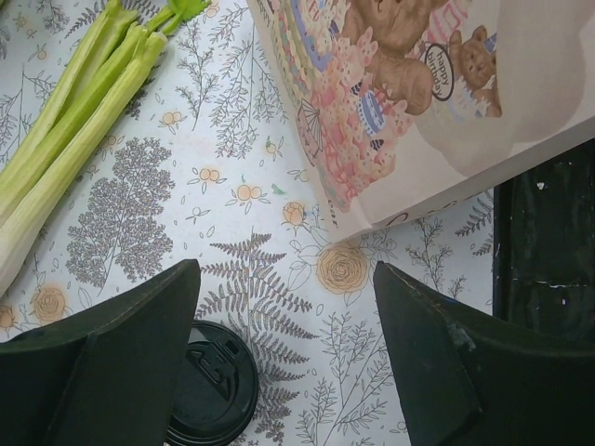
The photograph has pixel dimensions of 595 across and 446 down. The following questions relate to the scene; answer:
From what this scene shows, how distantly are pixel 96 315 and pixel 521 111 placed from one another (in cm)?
13.1

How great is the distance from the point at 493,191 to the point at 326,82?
0.172 m

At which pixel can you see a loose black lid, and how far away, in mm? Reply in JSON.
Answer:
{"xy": [212, 381], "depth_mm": 267}

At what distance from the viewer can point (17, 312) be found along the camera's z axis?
0.294m

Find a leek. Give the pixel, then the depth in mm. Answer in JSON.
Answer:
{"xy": [75, 139], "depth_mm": 287}

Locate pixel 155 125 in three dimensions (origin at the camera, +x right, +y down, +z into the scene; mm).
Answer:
(-115, -86, 310)

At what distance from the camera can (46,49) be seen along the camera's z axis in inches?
12.97

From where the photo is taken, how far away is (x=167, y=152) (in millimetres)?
306

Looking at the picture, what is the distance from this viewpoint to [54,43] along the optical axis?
12.98 inches

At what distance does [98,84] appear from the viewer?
29.4 cm

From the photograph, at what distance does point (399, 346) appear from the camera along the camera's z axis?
11.7cm

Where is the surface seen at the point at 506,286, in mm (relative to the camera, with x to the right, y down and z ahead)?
(163, 46, 273)

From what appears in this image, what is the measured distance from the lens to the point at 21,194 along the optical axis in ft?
0.904

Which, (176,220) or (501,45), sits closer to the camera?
(501,45)

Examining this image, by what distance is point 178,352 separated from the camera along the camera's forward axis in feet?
0.403

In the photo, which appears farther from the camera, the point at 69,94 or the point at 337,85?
the point at 69,94

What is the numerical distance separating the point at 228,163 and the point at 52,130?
0.462 feet

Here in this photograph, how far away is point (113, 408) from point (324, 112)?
0.561ft
